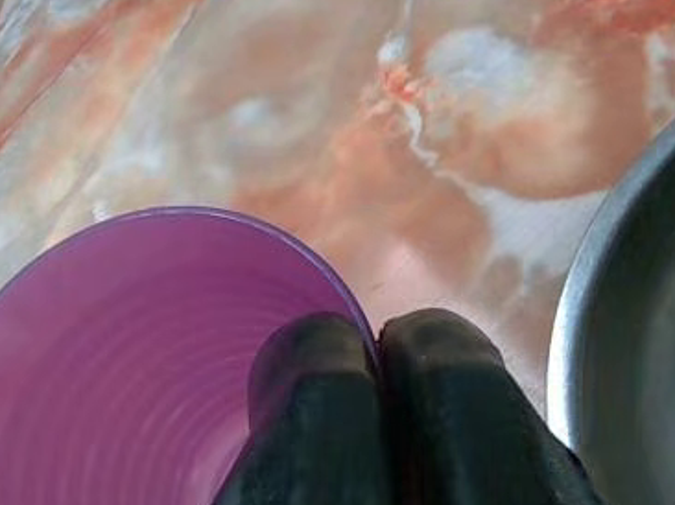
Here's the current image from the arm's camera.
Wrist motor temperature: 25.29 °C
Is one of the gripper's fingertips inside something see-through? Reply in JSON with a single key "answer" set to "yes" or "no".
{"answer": "yes"}
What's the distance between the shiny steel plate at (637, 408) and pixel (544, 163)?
The shiny steel plate at (637, 408) and pixel (544, 163) sit about 94 mm from each other.
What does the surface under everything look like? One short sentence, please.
It is a glossy, marble-patterned surface in swirls of orange, cream and white.
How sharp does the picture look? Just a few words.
Somewhat soft and slightly blurry
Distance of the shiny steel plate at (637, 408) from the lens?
The camera is separated from the shiny steel plate at (637, 408) by 162 mm.
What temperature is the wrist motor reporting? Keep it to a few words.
25.29 °C
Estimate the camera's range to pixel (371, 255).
From the lens, pixel (371, 255) is about 240 mm away.
